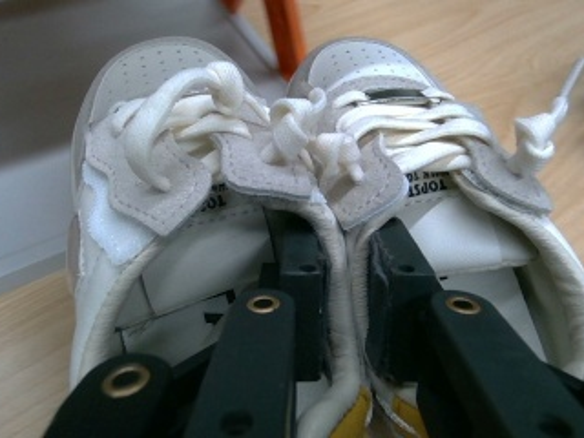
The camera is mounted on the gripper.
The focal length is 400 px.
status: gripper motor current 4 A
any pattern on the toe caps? Yes, they're dotted with small perforation holes.
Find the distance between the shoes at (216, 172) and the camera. 3.8 inches
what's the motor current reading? 4 A
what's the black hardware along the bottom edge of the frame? The gripper's fingers
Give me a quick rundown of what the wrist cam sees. A pair of off-white and grey lace-up sneakers sits side by side on a light wood-look surface. Black gripper fingers reach in from the bottom around the inner sides of the two shoes. Something orange and a pale grey surface show in the background.
